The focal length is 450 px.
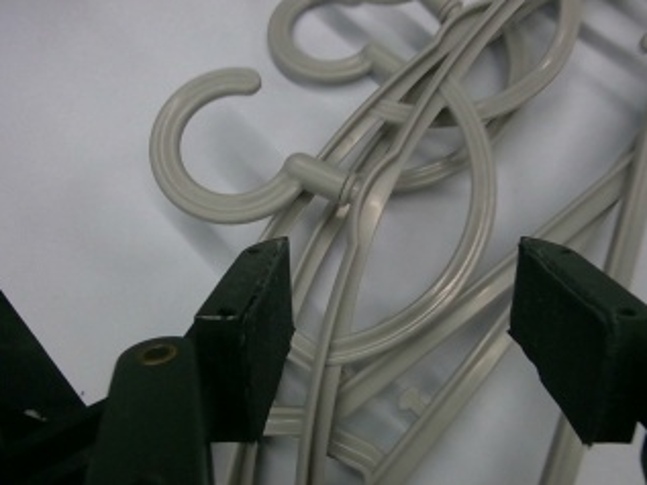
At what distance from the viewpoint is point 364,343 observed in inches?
6.16

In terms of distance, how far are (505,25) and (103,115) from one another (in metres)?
0.201

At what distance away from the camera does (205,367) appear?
0.072 metres

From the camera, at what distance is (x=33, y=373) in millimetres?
281

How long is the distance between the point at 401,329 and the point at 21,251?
0.567 ft

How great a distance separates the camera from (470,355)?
0.535ft

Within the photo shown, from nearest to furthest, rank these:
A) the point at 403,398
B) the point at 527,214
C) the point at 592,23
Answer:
the point at 403,398
the point at 527,214
the point at 592,23

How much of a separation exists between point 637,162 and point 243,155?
6.63 inches

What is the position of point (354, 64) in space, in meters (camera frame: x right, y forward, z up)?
(0.015, 0.215, 0.087)

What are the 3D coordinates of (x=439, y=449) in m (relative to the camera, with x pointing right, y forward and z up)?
(0.045, 0.167, -0.080)

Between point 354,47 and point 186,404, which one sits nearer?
point 186,404

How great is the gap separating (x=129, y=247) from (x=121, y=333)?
0.038m

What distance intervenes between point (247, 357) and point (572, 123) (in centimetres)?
19.8

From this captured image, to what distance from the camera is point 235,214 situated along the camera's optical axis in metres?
0.174

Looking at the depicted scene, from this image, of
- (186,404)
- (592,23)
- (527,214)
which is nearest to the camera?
(186,404)

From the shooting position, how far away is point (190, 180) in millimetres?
176

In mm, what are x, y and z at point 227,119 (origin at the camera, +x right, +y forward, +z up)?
(-46, 220, 60)

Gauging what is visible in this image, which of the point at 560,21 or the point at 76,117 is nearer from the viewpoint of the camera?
the point at 560,21

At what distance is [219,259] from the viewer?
0.655 feet

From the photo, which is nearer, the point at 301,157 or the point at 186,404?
the point at 186,404

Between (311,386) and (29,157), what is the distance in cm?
17.6

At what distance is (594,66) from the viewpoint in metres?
0.208

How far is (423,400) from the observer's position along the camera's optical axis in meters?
0.168
